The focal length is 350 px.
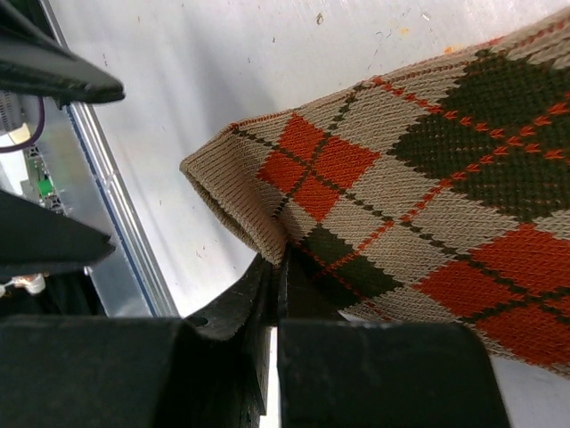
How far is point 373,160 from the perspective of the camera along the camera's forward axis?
3.79 inches

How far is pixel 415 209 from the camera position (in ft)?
0.300

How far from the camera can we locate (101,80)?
3.72 inches

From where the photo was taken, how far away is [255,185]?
0.133 metres

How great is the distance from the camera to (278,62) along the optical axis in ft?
0.407

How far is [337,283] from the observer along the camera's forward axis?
4.80 inches

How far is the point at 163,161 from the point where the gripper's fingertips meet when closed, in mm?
134

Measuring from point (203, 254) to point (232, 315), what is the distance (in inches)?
6.62

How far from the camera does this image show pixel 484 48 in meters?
0.069

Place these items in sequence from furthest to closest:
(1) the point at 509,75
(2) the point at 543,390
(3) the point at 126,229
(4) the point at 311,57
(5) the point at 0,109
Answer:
1. (5) the point at 0,109
2. (3) the point at 126,229
3. (4) the point at 311,57
4. (2) the point at 543,390
5. (1) the point at 509,75

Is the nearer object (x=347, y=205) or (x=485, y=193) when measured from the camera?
(x=485, y=193)

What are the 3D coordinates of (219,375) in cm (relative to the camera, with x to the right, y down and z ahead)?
(-1.1, 2.4, 5.1)

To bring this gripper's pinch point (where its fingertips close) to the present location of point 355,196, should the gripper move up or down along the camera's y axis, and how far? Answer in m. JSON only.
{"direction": "up", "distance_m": 0.023}

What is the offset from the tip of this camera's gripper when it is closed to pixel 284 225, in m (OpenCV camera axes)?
(0.002, -0.014, -0.015)

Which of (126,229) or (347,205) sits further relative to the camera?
(126,229)

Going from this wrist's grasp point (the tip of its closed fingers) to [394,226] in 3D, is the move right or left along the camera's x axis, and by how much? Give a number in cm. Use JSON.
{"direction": "right", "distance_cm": 3.4}

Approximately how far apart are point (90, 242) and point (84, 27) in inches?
9.26

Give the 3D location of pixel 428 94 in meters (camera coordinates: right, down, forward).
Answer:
(0.031, -0.027, 0.079)

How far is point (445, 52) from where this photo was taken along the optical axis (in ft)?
0.265

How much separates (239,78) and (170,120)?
0.082 metres

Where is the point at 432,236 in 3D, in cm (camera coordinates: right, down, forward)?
(3.6, 0.6, 9.0)

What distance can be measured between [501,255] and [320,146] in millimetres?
58

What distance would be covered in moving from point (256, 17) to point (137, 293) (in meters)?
0.375

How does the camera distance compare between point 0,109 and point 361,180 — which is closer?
point 361,180

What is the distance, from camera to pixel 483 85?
71 mm

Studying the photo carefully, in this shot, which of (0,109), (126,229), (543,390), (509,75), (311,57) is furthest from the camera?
(0,109)
